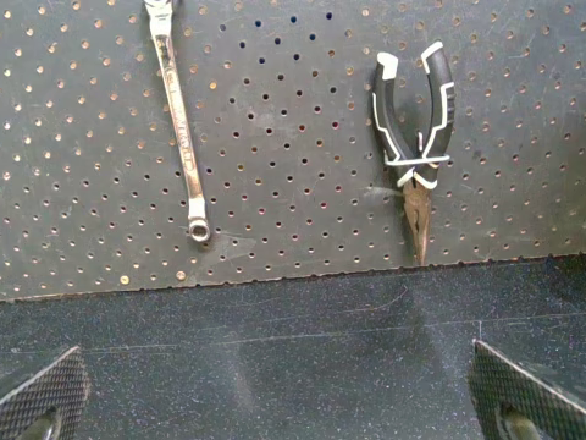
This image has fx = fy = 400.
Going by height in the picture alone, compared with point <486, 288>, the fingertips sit lower.
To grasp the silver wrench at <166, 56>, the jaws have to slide left.
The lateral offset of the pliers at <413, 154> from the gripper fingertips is 9.9 cm right.
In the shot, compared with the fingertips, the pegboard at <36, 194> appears higher.
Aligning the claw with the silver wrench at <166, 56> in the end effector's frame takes 8.7 cm left and 5.3 cm up.
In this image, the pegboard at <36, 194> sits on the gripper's left.
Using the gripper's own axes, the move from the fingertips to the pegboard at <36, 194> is 21.2 cm left, 5.5 cm down and 22.5 cm forward.
